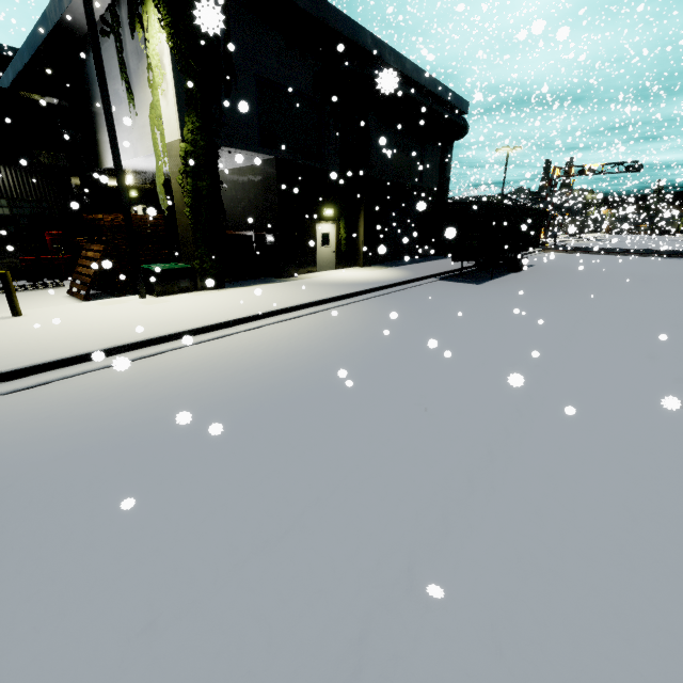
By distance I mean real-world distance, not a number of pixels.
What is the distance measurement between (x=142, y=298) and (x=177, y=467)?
365 inches

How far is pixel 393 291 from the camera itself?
45.5 feet

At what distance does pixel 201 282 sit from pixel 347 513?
11.3m

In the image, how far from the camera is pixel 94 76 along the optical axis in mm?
14797

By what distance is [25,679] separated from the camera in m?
2.04

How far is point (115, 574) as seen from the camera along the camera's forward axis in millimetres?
2648

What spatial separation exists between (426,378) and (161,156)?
14303 millimetres

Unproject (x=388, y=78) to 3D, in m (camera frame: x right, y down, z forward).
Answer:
(0.40, -2.22, 2.88)

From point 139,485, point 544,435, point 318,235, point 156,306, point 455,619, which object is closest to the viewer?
point 455,619

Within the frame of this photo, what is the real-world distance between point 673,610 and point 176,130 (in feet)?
47.0

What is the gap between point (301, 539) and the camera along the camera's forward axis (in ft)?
9.67

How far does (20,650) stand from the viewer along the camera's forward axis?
217 centimetres

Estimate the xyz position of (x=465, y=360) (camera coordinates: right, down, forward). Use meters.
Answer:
(2.52, 0.38, 6.92)

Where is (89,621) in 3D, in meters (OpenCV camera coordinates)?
(-1.73, 1.92, 2.34)

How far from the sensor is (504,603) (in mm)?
2457

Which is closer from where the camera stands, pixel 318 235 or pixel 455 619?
pixel 455 619

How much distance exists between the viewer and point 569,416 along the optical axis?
4.86 m

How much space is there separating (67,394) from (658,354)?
11.3 m

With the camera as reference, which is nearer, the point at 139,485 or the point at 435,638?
the point at 435,638

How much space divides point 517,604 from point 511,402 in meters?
3.24

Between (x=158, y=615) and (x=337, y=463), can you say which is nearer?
(x=158, y=615)

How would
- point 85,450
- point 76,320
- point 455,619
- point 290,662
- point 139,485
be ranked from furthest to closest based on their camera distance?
point 76,320 > point 85,450 > point 139,485 > point 455,619 > point 290,662

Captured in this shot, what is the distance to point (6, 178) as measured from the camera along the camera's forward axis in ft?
48.5
